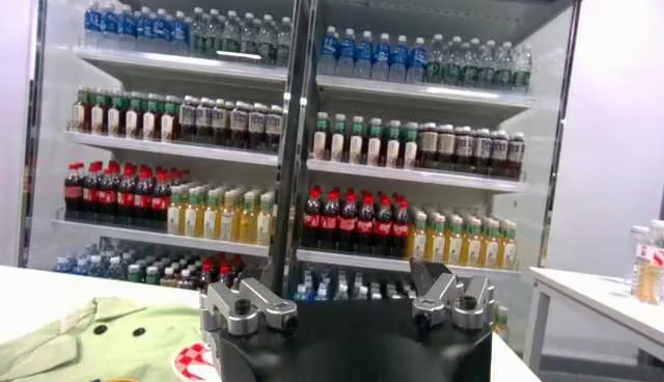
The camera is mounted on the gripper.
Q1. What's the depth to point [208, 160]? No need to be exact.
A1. 1.6 metres

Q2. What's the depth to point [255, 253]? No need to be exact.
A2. 1.3 metres

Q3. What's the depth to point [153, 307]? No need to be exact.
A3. 0.5 metres

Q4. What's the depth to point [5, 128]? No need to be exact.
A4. 2.0 metres

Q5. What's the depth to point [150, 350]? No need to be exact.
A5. 0.4 metres

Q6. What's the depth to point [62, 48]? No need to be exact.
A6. 1.4 metres

